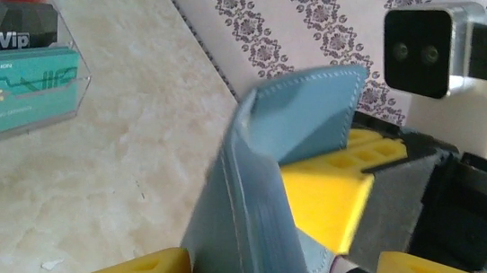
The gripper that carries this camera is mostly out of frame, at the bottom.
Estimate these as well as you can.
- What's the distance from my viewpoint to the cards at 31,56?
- ~269mm
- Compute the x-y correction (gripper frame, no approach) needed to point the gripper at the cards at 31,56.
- left: 194mm and up: 12mm
